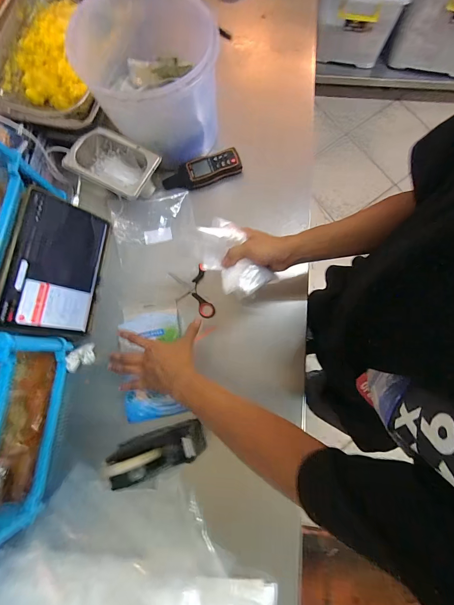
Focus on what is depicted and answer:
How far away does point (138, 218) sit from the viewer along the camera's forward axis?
664 millimetres

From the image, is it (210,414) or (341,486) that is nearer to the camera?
(341,486)

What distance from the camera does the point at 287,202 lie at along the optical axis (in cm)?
153.0

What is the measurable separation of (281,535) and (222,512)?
0.388ft

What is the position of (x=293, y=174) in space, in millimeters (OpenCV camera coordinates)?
(341, -649, 1443)

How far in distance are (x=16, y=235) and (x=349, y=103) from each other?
5.874ft

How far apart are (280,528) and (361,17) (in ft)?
6.121

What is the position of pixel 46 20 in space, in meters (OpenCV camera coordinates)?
(-0.393, -0.626, 0.653)

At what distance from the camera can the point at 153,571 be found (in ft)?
1.817

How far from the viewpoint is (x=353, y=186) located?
1501 millimetres

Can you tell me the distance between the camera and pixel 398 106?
61.20 inches

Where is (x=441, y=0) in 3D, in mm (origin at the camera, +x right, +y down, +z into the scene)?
(930, -1307, 1121)

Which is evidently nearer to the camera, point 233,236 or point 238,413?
point 238,413

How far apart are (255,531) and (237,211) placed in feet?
4.123

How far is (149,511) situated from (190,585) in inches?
5.06

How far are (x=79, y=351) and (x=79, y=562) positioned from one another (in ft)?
1.131

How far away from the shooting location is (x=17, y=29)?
0.675 meters

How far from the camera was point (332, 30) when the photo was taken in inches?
48.52

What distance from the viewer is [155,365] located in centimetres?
52.0

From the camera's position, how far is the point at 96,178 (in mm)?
612

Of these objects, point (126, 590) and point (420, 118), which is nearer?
point (126, 590)

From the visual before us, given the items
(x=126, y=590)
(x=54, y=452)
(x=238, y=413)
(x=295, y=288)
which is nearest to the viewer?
(x=238, y=413)

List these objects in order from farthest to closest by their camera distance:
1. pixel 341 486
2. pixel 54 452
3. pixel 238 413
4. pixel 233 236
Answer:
pixel 54 452 → pixel 233 236 → pixel 238 413 → pixel 341 486
